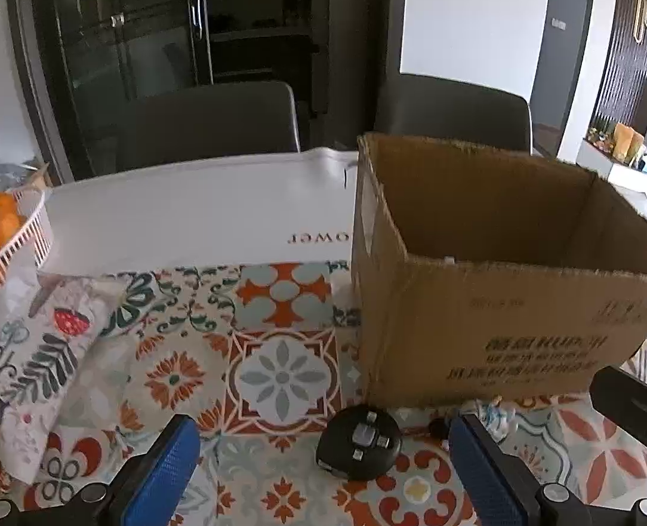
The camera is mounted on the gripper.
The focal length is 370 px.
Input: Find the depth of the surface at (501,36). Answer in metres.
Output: ~1.143 m
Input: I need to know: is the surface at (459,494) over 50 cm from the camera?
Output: no
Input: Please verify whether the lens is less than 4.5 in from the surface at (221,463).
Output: no
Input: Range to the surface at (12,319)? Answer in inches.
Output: ~9.1 in
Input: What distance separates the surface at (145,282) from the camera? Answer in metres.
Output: ~0.371 m
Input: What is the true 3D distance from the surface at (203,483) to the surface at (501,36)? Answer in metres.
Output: ~1.630 m
